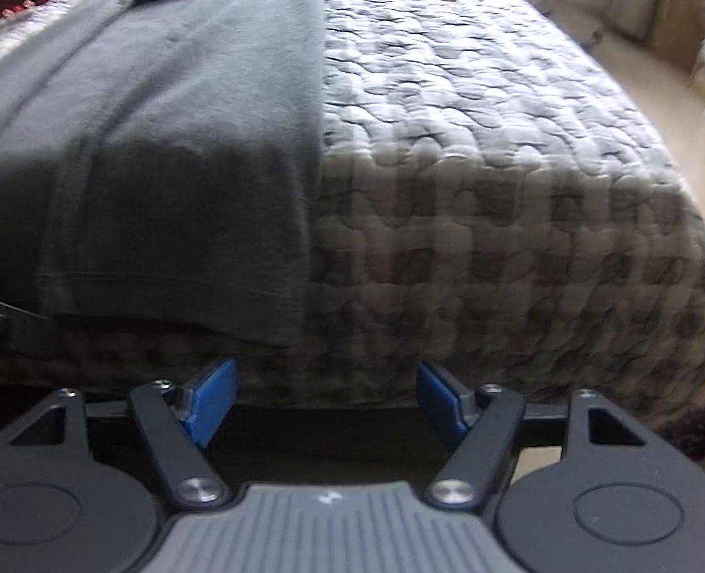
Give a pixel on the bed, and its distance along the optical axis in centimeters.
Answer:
(498, 120), 18.1 centimeters

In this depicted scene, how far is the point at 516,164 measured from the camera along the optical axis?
0.165m

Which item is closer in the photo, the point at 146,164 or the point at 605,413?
the point at 605,413

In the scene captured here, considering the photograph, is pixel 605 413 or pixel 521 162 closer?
pixel 605 413

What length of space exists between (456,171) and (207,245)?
103 millimetres

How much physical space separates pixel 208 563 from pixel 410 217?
0.148m

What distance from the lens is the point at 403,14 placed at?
27.2 centimetres

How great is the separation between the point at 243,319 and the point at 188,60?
5.86 inches

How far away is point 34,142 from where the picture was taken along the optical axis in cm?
16.4

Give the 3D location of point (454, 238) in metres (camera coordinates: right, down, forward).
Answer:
(0.042, -0.019, 0.173)

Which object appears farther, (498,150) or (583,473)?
(498,150)

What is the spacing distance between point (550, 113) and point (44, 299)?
0.860ft

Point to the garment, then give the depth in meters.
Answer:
[161,120], 0.165 meters

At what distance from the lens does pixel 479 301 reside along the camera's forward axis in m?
0.187

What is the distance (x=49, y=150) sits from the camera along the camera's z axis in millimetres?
160

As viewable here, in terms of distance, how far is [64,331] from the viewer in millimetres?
190

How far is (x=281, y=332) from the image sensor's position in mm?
172

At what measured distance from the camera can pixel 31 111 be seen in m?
0.181

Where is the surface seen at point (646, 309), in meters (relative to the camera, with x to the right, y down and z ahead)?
(0.151, 0.014, 0.184)
